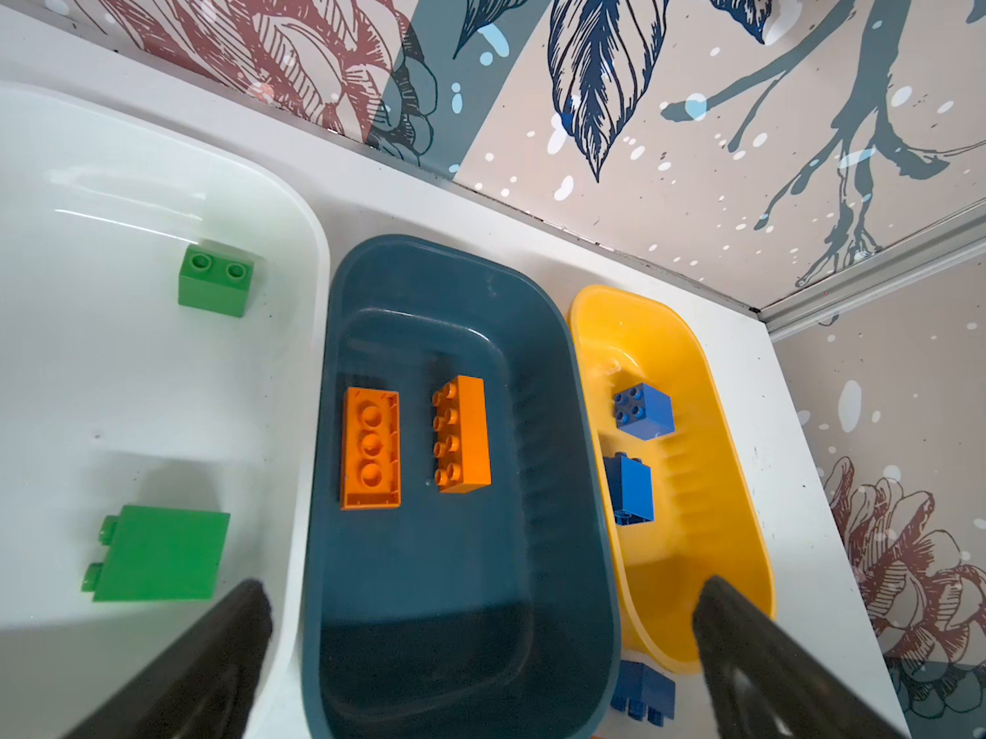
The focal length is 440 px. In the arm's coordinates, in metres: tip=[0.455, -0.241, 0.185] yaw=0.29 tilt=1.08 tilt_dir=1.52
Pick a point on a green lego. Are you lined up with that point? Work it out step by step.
Green lego: at (165, 544)
Going straight down, the gripper lands at: (295, 611)
Offset right in the image ≈ -0.060 m
Offset up in the image ≈ 0.021 m
Image right, in the arm's axes = (cos(yaw), sin(yaw)) = (cos(0.29), sin(0.29)) = (0.958, 0.286)
Image up, in the arm's axes = (-sin(yaw), cos(yaw)) = (-0.286, 0.958)
Move = offset right × image right + offset up × image up = -0.060 × (0.958, 0.286) + 0.021 × (-0.286, 0.958) = (-0.063, 0.003) m
New position = tip + move = (0.455, -0.241) + (-0.063, 0.003) = (0.392, -0.238) m
Distance to move = √((-0.063)² + 0.003²) = 0.063 m
Lined up (within 0.02 m)? 0.063 ≥ 0.02, so no
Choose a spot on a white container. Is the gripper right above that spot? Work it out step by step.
White container: at (52, 397)
Going straight down, the gripper lands at: (295, 611)
Offset right in the image ≈ -0.120 m
Offset up in the image ≈ 0.078 m
Image right, in the arm's axes = (cos(yaw), sin(yaw)) = (cos(0.29), sin(0.29)) = (0.958, 0.286)
Image up, in the arm's axes = (-sin(yaw), cos(yaw)) = (-0.286, 0.958)
Move = offset right × image right + offset up × image up = -0.120 × (0.958, 0.286) + 0.078 × (-0.286, 0.958) = (-0.137, 0.040) m
New position = tip + move = (0.455, -0.241) + (-0.137, 0.040) = (0.318, -0.201) m
Distance to move = √((-0.137)² + 0.040²) = 0.143 m
Lined up (within 0.02 m)? 0.143 ≥ 0.02, so no
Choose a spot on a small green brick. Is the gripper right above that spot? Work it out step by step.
Small green brick: at (214, 280)
Going straight down, the gripper lands at: (295, 611)
Offset right in the image ≈ -0.073 m
Offset up in the image ≈ 0.137 m
Image right, in the arm's axes = (cos(yaw), sin(yaw)) = (cos(0.29), sin(0.29)) = (0.958, 0.286)
Image up, in the arm's axes = (-sin(yaw), cos(yaw)) = (-0.286, 0.958)
Move = offset right × image right + offset up × image up = -0.073 × (0.958, 0.286) + 0.137 × (-0.286, 0.958) = (-0.109, 0.110) m
New position = tip + move = (0.455, -0.241) + (-0.109, 0.110) = (0.346, -0.131) m
Distance to move = √((-0.109)² + 0.110²) = 0.155 m
Lined up (within 0.02 m)? 0.155 ≥ 0.02, so no
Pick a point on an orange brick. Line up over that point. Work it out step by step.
Orange brick: at (371, 408)
Going straight down, the gripper lands at: (295, 611)
Offset right in the image ≈ 0.022 m
Offset up in the image ≈ 0.098 m
Image right, in the arm's axes = (cos(yaw), sin(yaw)) = (cos(0.29), sin(0.29)) = (0.958, 0.286)
Image up, in the arm's axes = (-sin(yaw), cos(yaw)) = (-0.286, 0.958)
Move = offset right × image right + offset up × image up = 0.022 × (0.958, 0.286) + 0.098 × (-0.286, 0.958) = (-0.007, 0.100) m
New position = tip + move = (0.455, -0.241) + (-0.007, 0.100) = (0.448, -0.141) m
Distance to move = √((-0.007)² + 0.100²) = 0.100 m
Lined up to begin with (within 0.02 m)? 0.100 ≥ 0.02, so no
